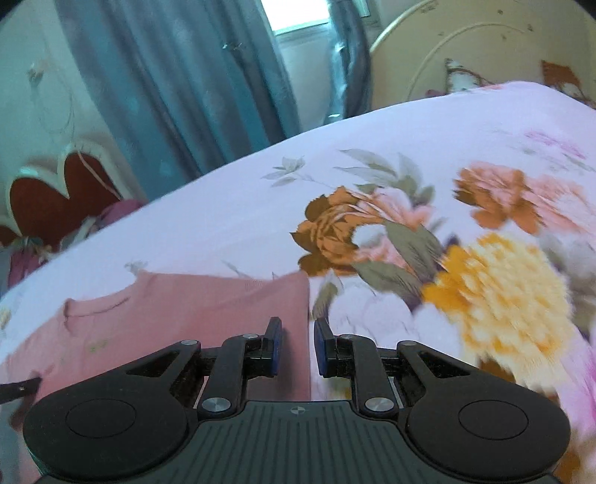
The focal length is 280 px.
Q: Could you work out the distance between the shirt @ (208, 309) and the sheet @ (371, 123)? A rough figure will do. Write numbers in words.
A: Fourteen inches.
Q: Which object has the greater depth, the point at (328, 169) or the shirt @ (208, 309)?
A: The point at (328, 169).
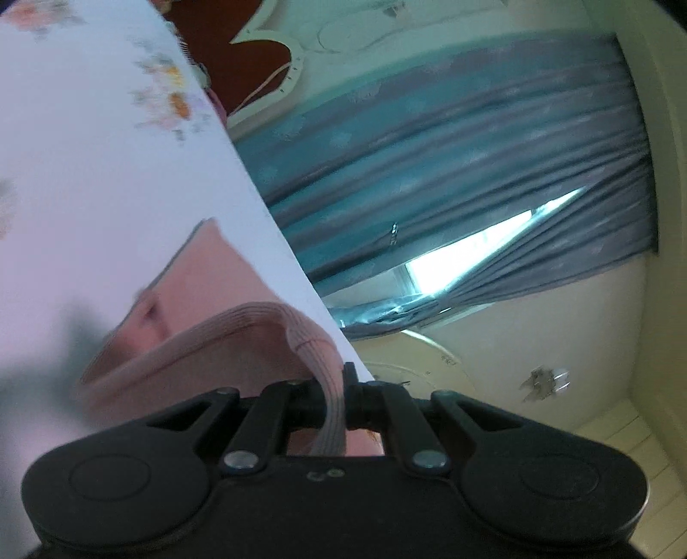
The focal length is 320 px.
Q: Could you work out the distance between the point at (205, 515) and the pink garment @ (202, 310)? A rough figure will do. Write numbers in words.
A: Ten inches.
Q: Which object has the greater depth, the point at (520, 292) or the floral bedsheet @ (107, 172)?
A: The point at (520, 292).
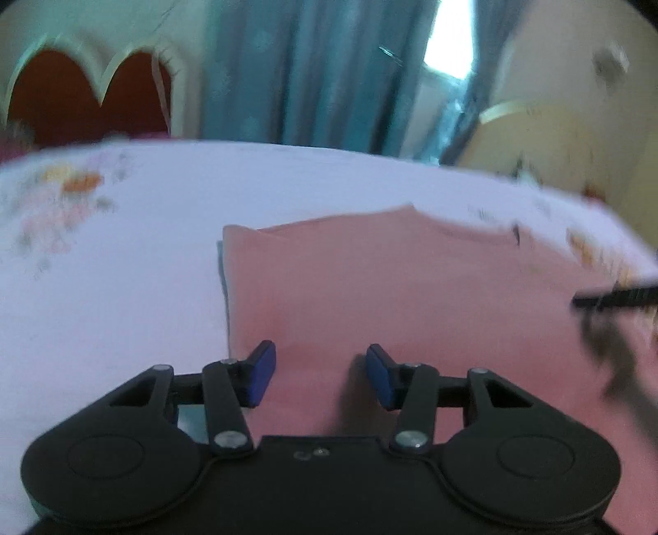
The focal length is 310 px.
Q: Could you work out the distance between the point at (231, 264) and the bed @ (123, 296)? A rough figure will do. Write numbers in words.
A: Three inches.
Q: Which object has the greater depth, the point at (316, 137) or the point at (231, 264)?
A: The point at (316, 137).
